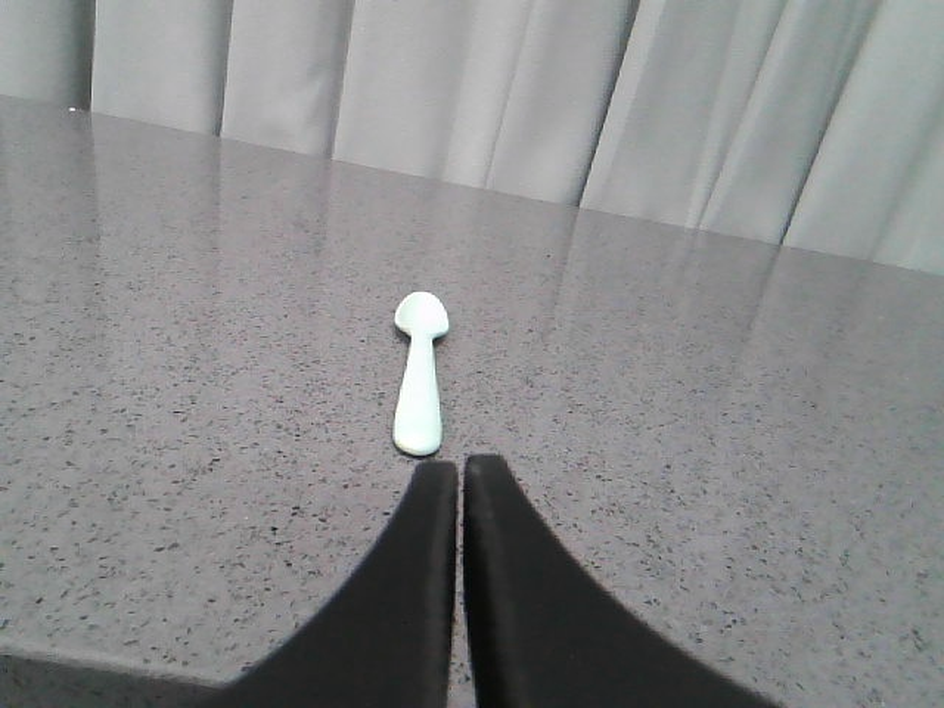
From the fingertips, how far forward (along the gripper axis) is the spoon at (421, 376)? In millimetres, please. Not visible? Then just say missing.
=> 229
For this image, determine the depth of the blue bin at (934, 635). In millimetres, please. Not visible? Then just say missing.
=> missing
